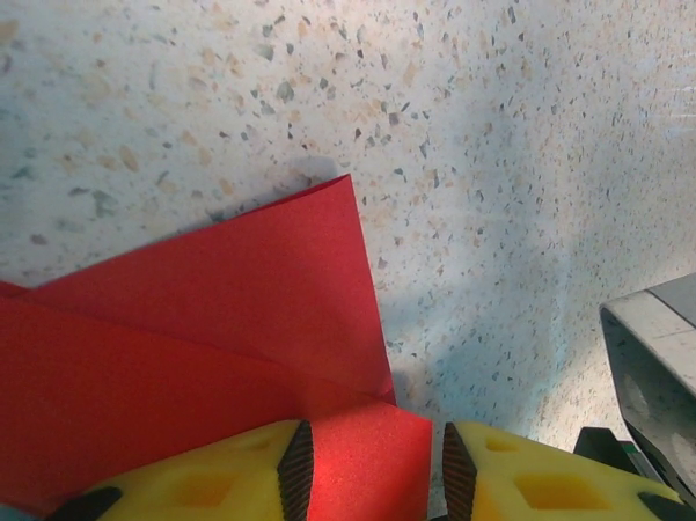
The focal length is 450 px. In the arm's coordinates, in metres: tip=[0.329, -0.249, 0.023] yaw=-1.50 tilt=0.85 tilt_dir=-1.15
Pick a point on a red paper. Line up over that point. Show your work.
Red paper: at (271, 284)
Where the gripper would land: (339, 422)
Offset right in the image ~ -0.017 m
Offset up in the image ~ 0.034 m
Image right, in the arm's axes = (cos(yaw), sin(yaw)) = (cos(-1.50), sin(-1.50)) = (0.071, -0.997)
Image up, in the arm's axes = (-sin(yaw), cos(yaw)) = (0.997, 0.071)
Move = offset right * image right + offset up * image up = -0.017 * (0.071, -0.997) + 0.034 * (0.997, 0.071) = (0.033, 0.019) m
Goal = tip + move = (0.329, -0.249) + (0.033, 0.019) = (0.362, -0.230) m
Distance to move = sqrt(0.033**2 + 0.019**2) = 0.038 m
Lined up before moving (within 0.02 m)? 0.038 >= 0.02, so no
